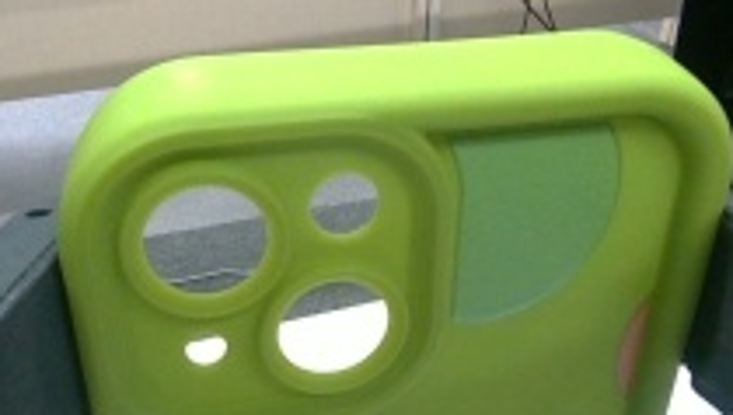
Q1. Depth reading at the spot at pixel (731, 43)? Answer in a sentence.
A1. I'd estimate 137.8 cm.

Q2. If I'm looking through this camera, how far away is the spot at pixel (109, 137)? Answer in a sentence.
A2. I'd say 7.4 cm.

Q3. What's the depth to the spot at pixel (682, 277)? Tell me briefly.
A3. About 9.4 cm.

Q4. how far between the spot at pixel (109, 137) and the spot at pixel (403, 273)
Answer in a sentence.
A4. My estimate is 3.5 cm.

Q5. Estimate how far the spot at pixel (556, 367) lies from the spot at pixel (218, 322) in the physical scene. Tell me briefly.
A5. Estimated: 4.3 cm.

